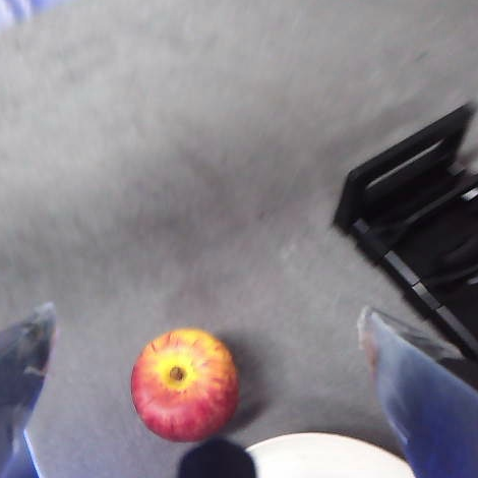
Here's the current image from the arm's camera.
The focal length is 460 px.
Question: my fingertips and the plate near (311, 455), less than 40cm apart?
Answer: Yes

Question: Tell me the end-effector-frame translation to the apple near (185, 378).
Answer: 1.5cm to the left, 11.4cm down, 11.6cm forward

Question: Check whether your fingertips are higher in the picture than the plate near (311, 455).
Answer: Yes

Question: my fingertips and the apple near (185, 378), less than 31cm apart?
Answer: Yes

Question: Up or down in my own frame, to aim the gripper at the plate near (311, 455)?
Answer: Down

